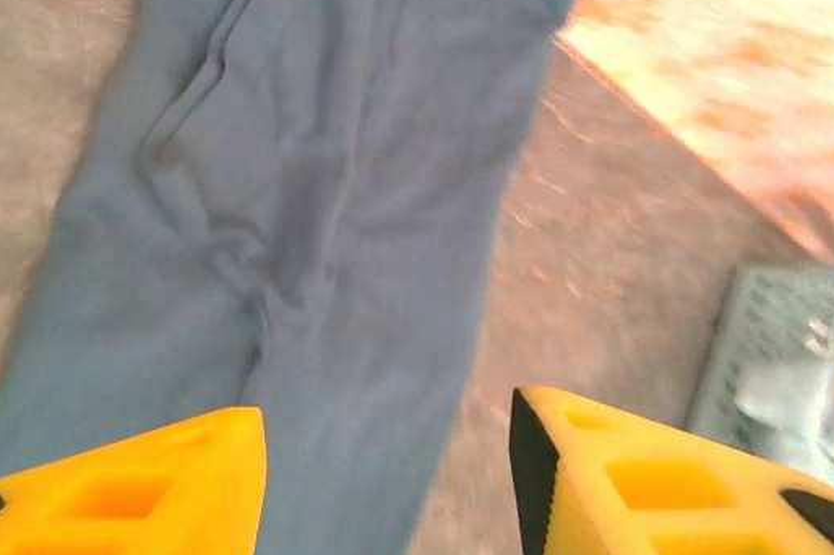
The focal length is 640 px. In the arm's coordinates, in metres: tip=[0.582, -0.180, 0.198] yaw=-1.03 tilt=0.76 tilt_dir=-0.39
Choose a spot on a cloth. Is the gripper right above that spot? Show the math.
Cloth: at (276, 211)
Going straight down, the gripper lands at: (100, 268)
Offset right in the image ~ 0.074 m
Offset up in the image ~ 0.018 m
Image right, in the arm's axes = (cos(yaw), sin(yaw)) = (cos(-1.03), sin(-1.03)) = (0.515, -0.857)
Image up, in the arm's axes = (-sin(yaw), cos(yaw)) = (0.857, 0.515)
Move = offset right * image right + offset up * image up = 0.074 * (0.515, -0.857) + 0.018 * (0.857, 0.515) = (0.054, -0.054) m
Target = tip + move = (0.582, -0.180) + (0.054, -0.054) = (0.636, -0.234) m
Length of the move = sqrt(0.054**2 + (-0.054)**2) = 0.076 m
Lined up (within 0.02 m)? 0.076 >= 0.02, so no
